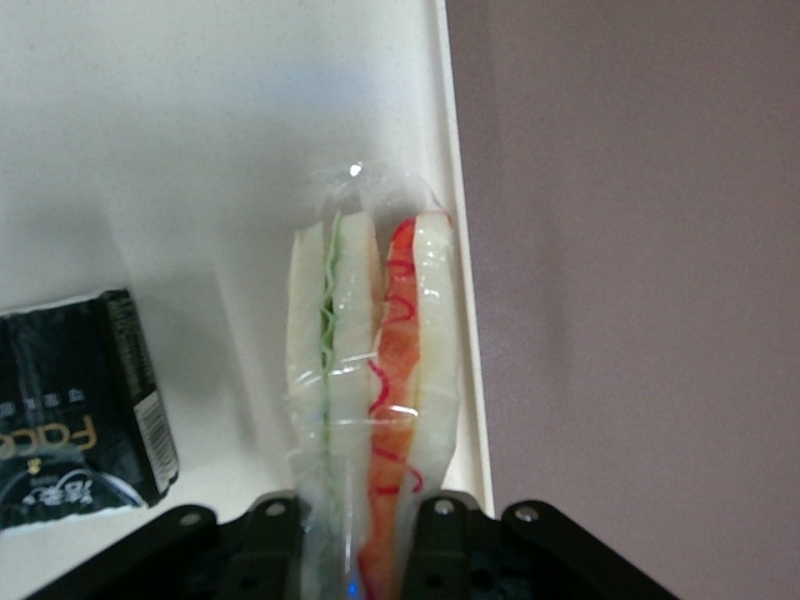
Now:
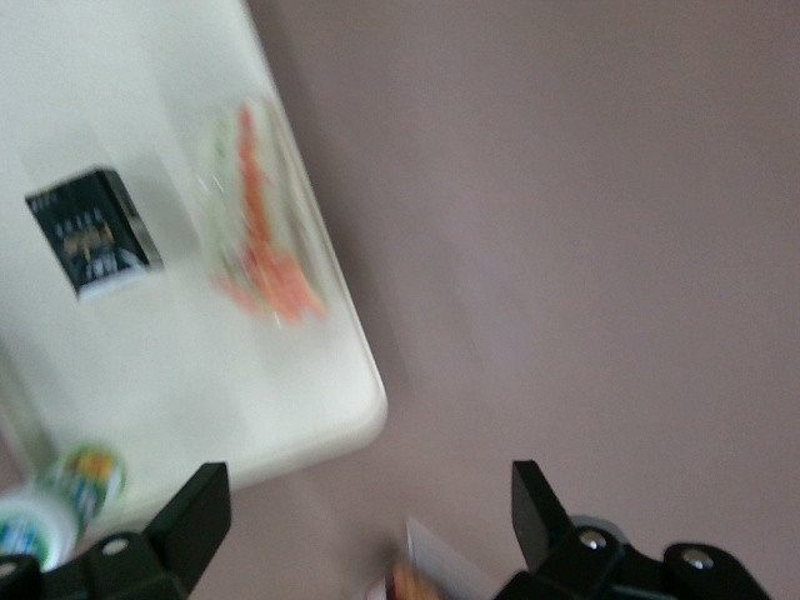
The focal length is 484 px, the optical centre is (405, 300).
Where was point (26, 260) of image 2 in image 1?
out of view
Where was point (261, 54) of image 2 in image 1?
[453, 144]
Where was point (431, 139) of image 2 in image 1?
[691, 348]
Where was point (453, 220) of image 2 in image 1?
[685, 481]
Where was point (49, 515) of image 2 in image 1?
out of view
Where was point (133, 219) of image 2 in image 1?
[144, 400]
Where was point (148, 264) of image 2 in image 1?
[156, 500]
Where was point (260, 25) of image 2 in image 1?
[465, 94]
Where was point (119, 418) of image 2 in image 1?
out of view
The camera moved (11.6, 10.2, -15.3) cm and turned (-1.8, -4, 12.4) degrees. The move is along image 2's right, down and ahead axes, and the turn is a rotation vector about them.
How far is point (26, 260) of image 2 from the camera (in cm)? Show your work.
Same point in image 1: out of view, so can't triangulate
Estimated depth ≈ 33.9 cm
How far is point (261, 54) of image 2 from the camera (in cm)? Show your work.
Same point in image 1: (453, 144)
Lens distortion: small
Without the rotation = (453, 144) rotated by (1.8, 4, -12.4) degrees = (451, 115)
Disparity in x = 451 − 261 = 190 px
Pixels from centre = 451 − 405 = 46 px
Depth = (focal length × move right − pixels from centre × move ahead) / disparity = (484 × 11.6 − 46 × (-15.3)) / 190 = (5614.4 − (-703.8)) / 190 = 6318.2 / 190 = 33.3 cm
